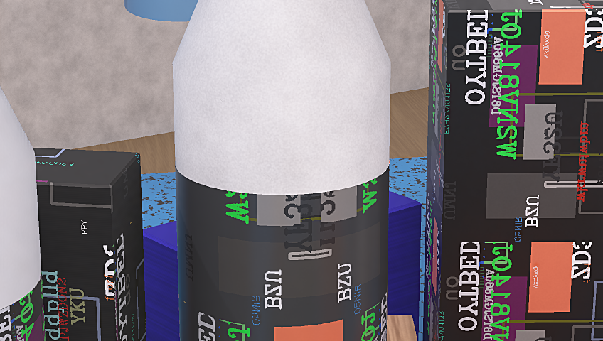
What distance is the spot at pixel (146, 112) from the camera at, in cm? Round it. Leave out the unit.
401
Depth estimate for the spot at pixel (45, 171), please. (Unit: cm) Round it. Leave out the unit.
53
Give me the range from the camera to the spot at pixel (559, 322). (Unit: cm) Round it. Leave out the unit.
64
